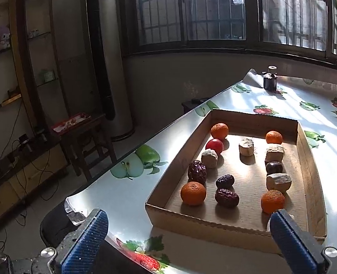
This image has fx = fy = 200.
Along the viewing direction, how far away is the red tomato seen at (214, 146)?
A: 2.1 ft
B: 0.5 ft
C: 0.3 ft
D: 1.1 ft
D
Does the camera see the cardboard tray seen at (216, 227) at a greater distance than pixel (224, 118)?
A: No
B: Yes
A
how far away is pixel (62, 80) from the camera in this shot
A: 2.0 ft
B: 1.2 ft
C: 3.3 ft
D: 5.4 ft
D
